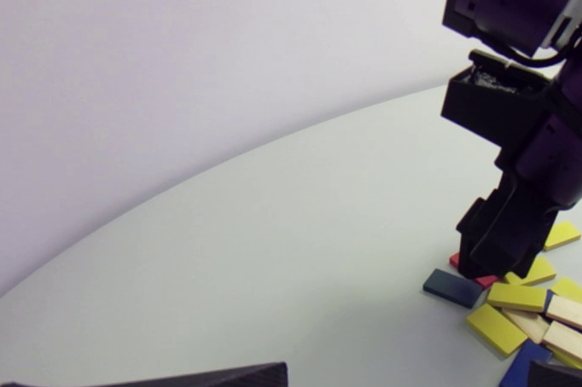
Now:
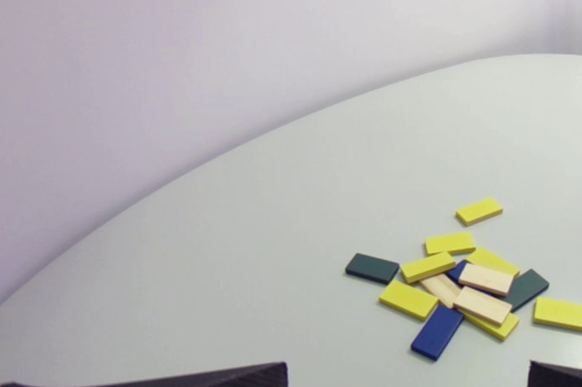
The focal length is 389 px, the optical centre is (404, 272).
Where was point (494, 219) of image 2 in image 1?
[572, 245]
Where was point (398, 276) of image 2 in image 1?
[482, 302]
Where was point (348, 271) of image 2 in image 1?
[426, 288]
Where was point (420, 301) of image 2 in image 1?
[507, 334]
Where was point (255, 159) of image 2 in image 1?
[300, 154]
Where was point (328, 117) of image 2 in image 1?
[378, 114]
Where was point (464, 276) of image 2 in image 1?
[552, 309]
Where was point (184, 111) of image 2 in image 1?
[223, 95]
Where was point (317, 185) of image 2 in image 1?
[374, 189]
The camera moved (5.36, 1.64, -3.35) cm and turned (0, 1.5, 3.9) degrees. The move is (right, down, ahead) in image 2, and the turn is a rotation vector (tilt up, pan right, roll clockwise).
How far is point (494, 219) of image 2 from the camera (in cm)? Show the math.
Same point in image 1: (572, 245)
Lens distortion: too large to triangulate
Depth ≈ 36.0 cm
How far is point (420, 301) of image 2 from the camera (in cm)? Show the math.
Same point in image 1: (507, 334)
Lens distortion: small
Without the rotation = (507, 334) rotated by (0, -1.5, -3.9) degrees = (500, 327)
Disparity in x = 500 - 420 = 80 px
Pixels from centre = 500 - 404 = 96 px
Depth = (focal length × move right - pixels from centre × move ahead) / disparity = (389 × 5.36 - 96 × (-3.35)) / 80 = (2085.04 - (-321.6)) / 80 = 2406.64 / 80 = 30.1 cm
